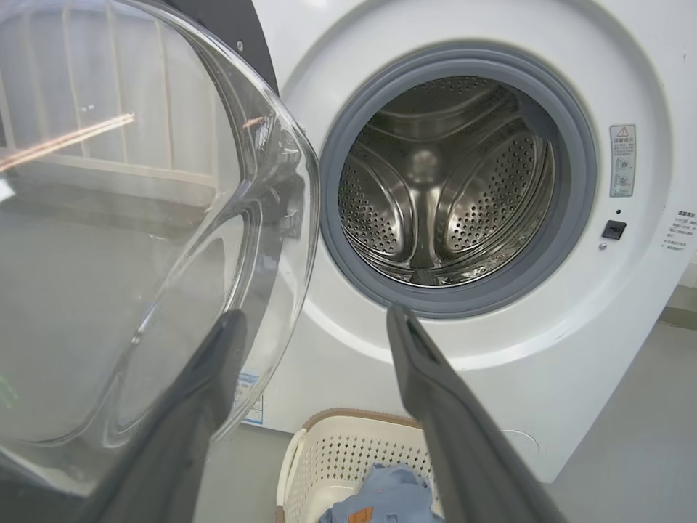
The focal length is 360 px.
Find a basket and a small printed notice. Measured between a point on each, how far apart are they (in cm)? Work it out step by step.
Basket: pixel (347, 438), depth: about 54.1 cm
Small printed notice: pixel (683, 227), depth: about 37.9 cm
Difference across the image: about 47.2 cm
Depth difference = 54.1 - 37.9 = 16.2 cm
Distance = sqrt(difference across the image^2 + depth difference^2) = sqrt(47.2^2 + 16.2^2) = 49.9 cm
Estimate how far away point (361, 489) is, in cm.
52.2
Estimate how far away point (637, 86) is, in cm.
34.6
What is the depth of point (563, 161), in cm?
39.1
